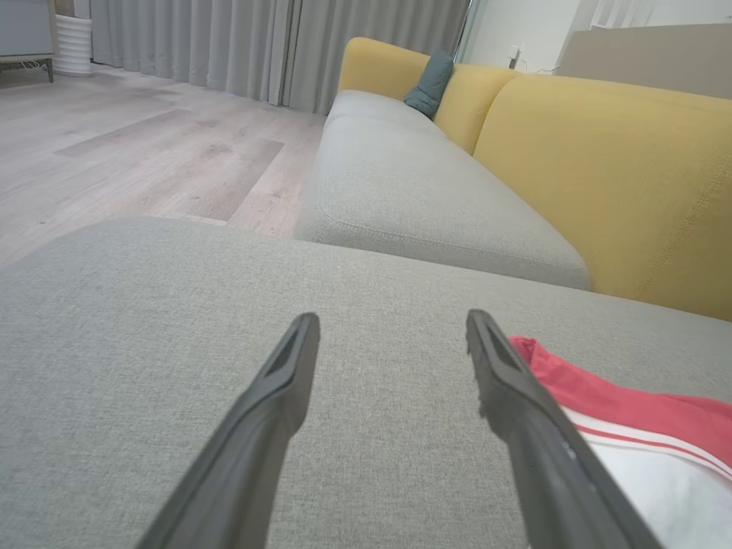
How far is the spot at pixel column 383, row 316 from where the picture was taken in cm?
32.5
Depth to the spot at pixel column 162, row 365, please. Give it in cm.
23.8
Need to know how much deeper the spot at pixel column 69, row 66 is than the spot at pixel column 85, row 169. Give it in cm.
127.5
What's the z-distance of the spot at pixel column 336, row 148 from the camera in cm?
99.3
